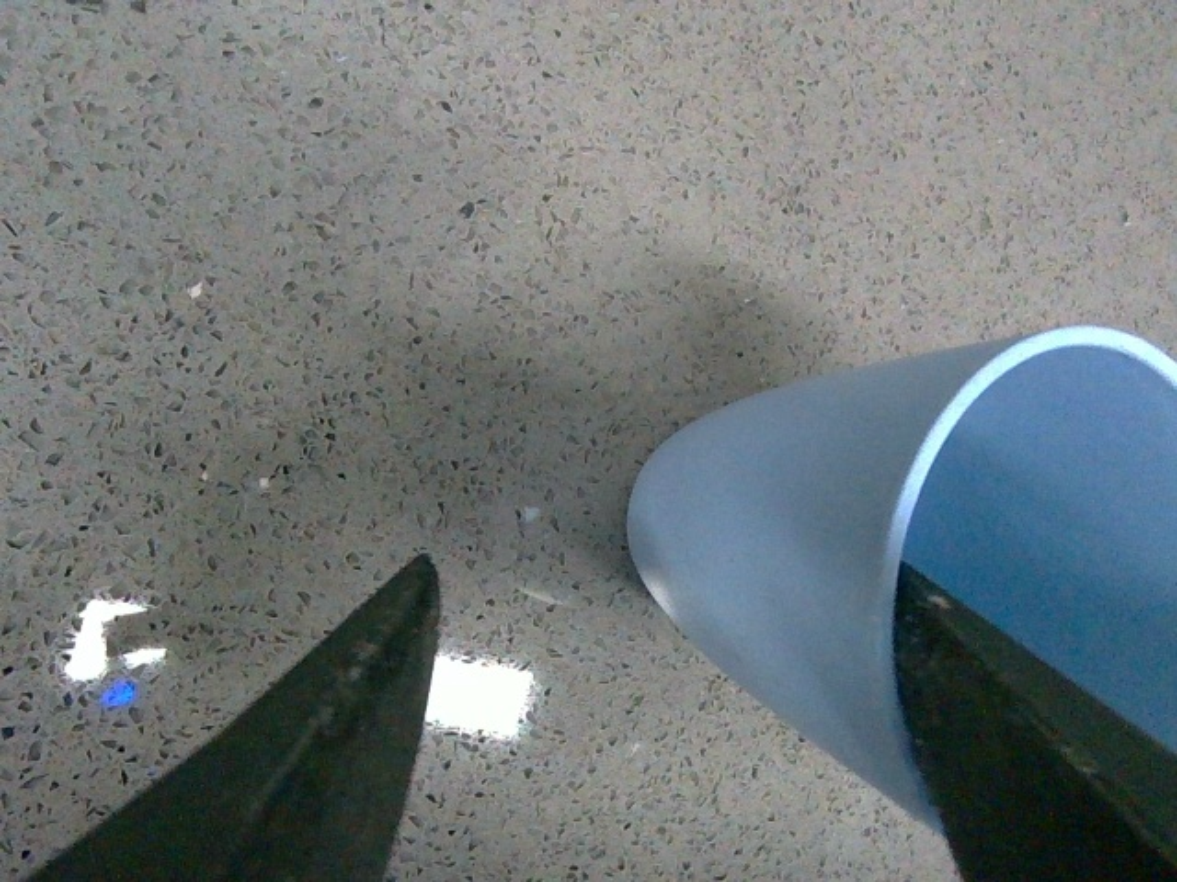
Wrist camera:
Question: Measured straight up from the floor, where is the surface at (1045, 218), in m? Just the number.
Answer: 0.000

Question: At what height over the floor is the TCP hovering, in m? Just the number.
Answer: 0.080

